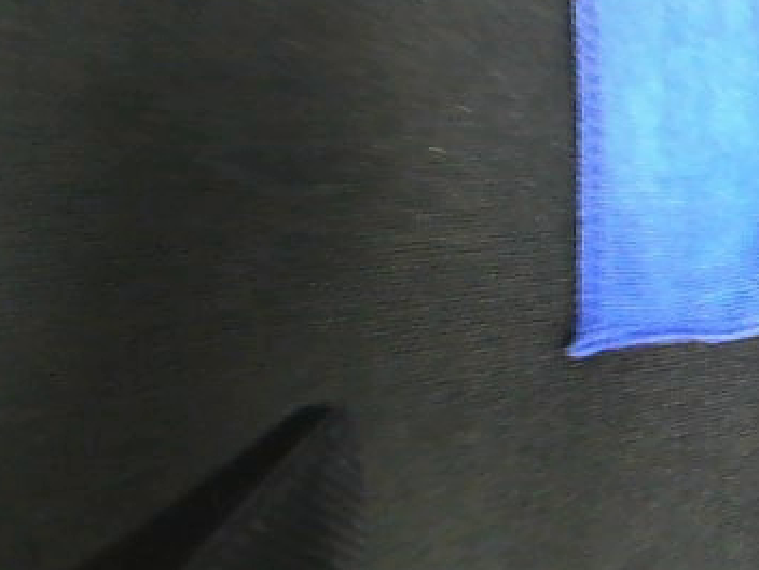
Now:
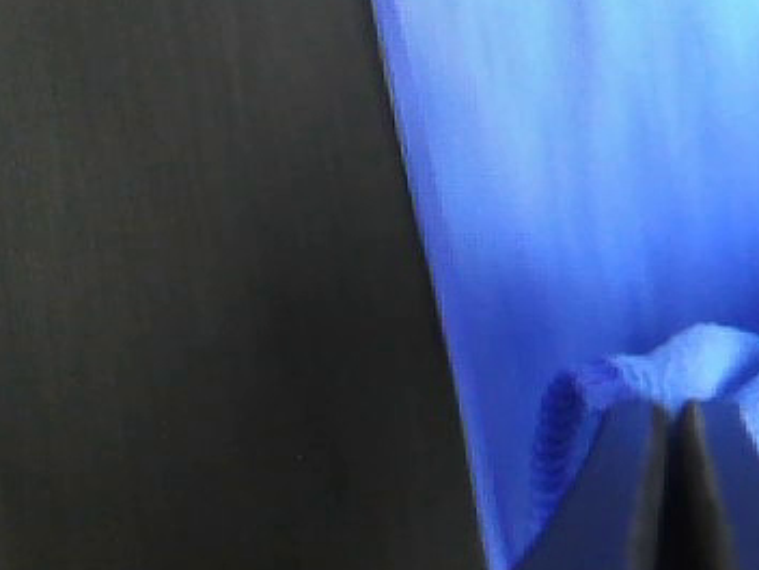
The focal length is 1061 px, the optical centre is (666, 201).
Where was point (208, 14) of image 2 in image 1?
out of view
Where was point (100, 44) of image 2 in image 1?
out of view
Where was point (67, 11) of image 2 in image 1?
out of view
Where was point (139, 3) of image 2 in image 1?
out of view
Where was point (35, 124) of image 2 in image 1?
out of view
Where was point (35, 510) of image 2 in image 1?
out of view
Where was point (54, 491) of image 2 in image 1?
out of view
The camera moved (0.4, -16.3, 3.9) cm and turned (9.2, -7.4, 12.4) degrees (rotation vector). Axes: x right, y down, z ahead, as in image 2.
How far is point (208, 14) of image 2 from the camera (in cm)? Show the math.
Same point in image 1: out of view, so can't triangulate
Depth by eye ~ 22.3 cm
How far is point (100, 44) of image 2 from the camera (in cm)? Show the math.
Same point in image 1: out of view, so can't triangulate
Depth by eye ~ 21.5 cm
